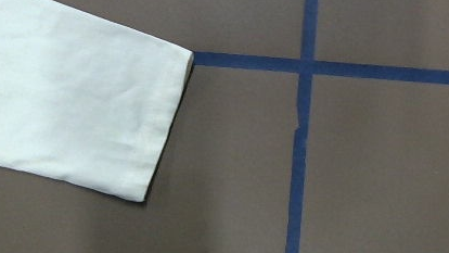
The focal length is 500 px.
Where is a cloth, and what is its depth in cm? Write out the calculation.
Location: (40, 87)
Endpoints: (1, 165), (57, 3)
Size in the image = √((57 - 1)² + (165 - 3)²) = 171 px
Physical size ≈ 12.4 cm
Depth = focal length · physical size / size in the image = 500 · 12.4 / 171 = 36.3 cm
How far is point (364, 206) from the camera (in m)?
0.36
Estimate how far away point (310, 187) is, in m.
0.36
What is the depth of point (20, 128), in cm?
36.2
